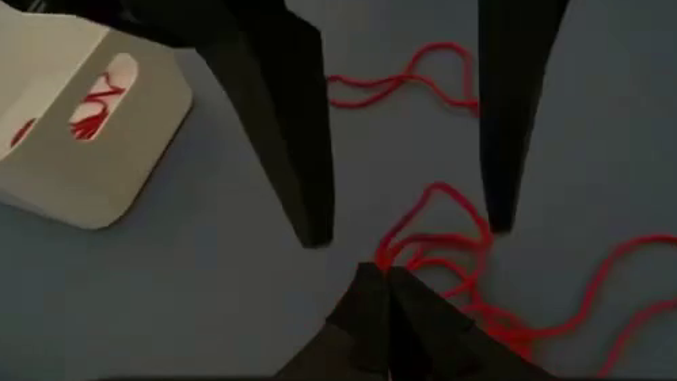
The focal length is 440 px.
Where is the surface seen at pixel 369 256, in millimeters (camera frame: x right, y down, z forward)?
(16, 34, 220)

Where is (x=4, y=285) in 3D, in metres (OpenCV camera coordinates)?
(-0.213, 0.061, 0.280)

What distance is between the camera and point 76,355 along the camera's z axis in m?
0.238

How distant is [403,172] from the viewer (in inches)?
9.43

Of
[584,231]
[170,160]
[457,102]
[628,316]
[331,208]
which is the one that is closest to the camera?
[331,208]

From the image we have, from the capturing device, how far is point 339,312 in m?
0.078

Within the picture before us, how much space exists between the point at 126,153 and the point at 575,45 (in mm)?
271

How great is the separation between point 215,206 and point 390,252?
0.112 meters

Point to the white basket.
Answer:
[42, 107]

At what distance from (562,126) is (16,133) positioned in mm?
386

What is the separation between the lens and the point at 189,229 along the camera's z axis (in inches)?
10.28

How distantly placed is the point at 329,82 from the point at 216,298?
6.01 inches

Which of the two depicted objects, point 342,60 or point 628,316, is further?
point 342,60

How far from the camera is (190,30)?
11.3 cm

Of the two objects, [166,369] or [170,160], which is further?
[170,160]

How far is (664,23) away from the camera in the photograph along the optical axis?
242mm

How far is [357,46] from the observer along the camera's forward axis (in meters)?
0.301

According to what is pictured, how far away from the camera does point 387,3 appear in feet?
1.034
